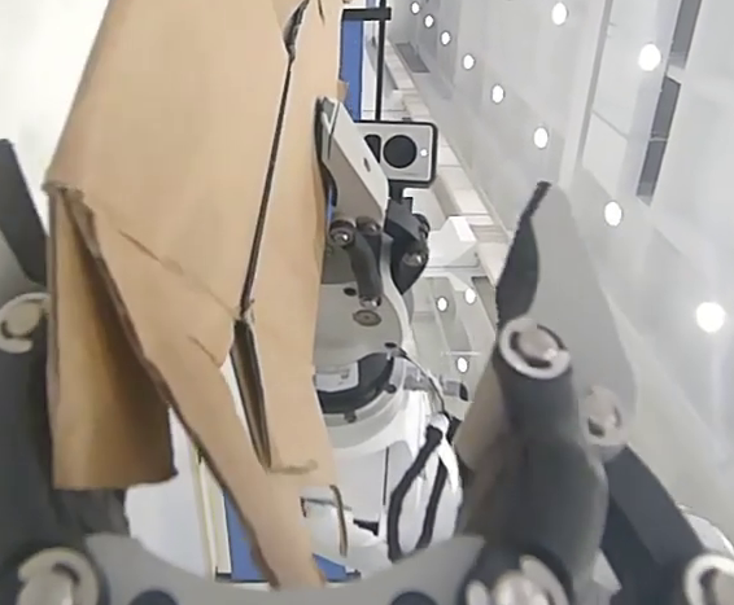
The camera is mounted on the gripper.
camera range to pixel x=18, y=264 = 88 mm
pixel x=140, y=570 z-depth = 66 mm
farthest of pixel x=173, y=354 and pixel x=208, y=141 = pixel x=208, y=141
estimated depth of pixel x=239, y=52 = 124 mm
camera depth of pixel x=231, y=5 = 120 mm
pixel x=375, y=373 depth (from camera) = 286 mm
